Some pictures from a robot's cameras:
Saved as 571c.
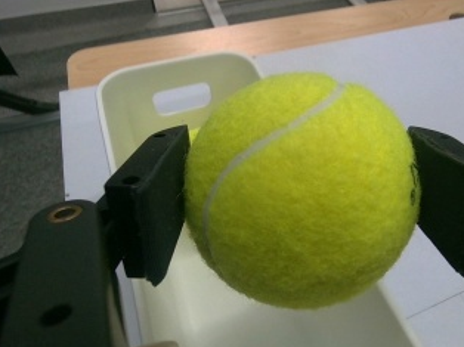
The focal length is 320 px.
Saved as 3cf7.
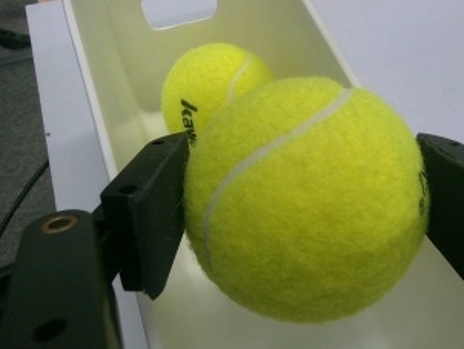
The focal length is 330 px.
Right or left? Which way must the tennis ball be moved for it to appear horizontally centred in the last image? left
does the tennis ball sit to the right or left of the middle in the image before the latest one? right
